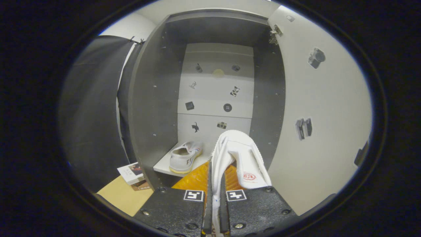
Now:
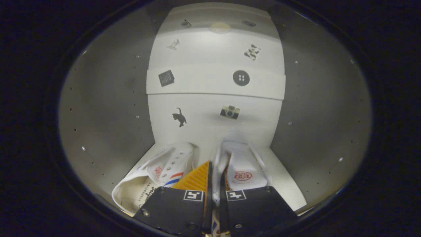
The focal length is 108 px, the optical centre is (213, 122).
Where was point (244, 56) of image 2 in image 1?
[229, 95]
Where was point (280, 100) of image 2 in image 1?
[250, 118]
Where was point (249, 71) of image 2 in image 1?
[232, 104]
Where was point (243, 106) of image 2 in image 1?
[228, 122]
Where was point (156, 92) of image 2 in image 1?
[183, 112]
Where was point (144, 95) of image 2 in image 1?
[176, 113]
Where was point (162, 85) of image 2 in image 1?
[187, 109]
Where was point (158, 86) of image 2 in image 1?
[184, 109]
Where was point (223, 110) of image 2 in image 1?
[218, 124]
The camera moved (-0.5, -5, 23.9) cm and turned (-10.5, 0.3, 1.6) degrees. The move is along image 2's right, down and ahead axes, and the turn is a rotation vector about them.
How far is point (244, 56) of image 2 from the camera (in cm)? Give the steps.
Match in image 1: (229, 95)
Lens distortion: too large to triangulate
Depth ≈ 20.2 cm
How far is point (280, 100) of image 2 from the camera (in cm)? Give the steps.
Match in image 1: (250, 118)
Lens distortion: too large to triangulate
Depth ≈ 23.7 cm
